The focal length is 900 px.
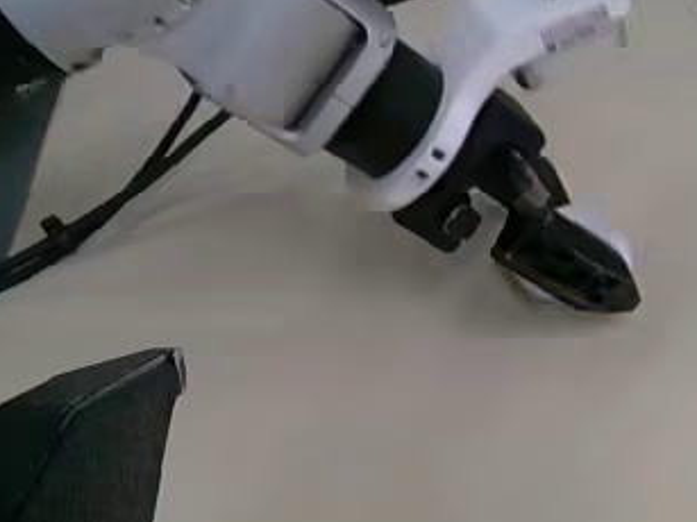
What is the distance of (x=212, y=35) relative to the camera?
288 mm

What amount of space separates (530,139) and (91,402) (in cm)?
27.3

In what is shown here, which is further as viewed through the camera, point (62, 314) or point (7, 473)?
point (62, 314)

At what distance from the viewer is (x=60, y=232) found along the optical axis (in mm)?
388

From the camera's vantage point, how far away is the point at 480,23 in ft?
1.042

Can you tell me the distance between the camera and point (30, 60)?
11.50 inches

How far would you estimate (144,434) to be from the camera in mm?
92

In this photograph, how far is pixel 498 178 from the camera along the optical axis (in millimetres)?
329

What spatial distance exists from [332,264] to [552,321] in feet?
0.318

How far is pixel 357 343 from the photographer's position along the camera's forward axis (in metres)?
0.358

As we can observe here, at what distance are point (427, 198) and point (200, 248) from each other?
0.384ft

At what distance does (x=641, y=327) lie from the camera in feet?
1.187

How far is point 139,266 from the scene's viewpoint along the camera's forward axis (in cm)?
38.9

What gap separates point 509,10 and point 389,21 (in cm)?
4.5

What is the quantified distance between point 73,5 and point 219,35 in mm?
43

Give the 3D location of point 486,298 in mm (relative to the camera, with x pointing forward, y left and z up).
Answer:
(376, -59, -16)

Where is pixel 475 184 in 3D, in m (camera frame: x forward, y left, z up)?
(0.332, -0.047, 0.028)

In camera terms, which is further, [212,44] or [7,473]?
[212,44]

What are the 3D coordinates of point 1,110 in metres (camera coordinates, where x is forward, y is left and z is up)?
(0.308, 0.115, 0.050)
